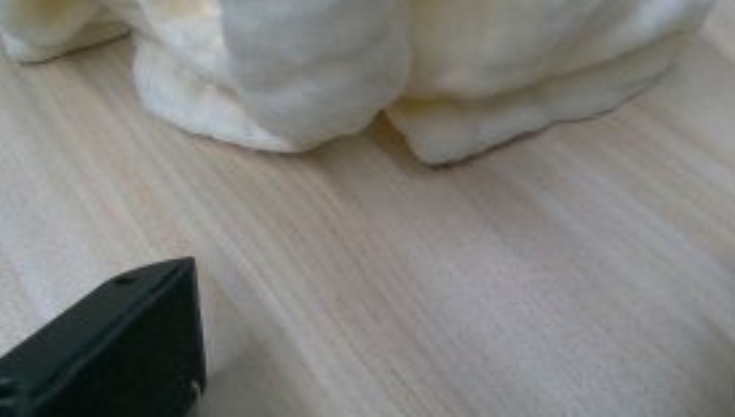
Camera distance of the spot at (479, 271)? around 10.7 cm
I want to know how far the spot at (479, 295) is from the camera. around 10.5 cm
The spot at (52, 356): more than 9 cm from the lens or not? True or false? false
